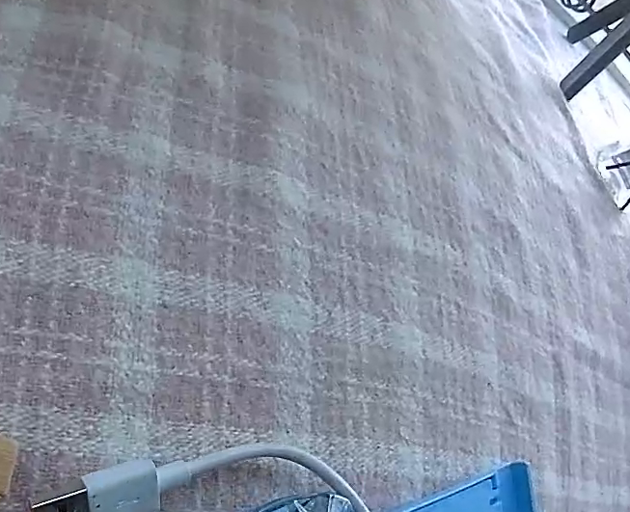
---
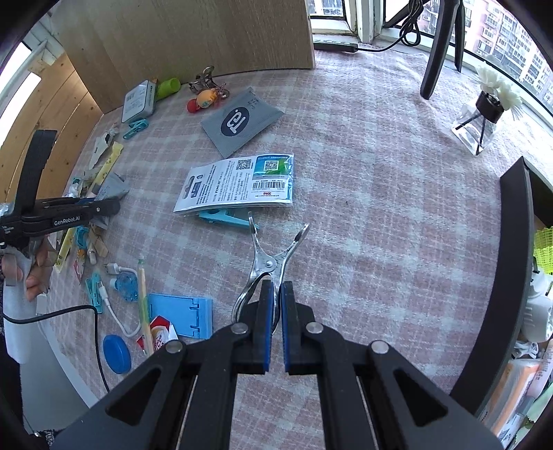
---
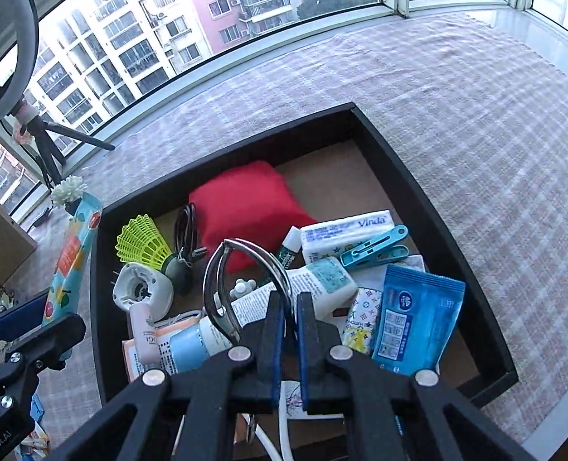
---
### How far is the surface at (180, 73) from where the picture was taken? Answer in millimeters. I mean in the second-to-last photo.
approx. 253 millimetres

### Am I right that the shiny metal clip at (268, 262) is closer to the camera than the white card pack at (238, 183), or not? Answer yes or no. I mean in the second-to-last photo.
yes

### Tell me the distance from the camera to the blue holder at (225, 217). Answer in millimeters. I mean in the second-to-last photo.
approx. 167 millimetres

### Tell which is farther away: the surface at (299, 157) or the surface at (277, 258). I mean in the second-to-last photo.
the surface at (299, 157)

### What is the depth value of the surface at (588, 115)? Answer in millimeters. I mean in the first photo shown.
approx. 450 millimetres

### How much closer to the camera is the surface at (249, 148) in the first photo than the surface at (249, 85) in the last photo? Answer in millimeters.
248 millimetres

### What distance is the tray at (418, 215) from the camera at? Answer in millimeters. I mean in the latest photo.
approx. 224 millimetres

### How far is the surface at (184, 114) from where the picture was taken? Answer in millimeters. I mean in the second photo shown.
approx. 241 millimetres

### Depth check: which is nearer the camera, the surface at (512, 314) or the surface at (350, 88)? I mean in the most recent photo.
the surface at (512, 314)

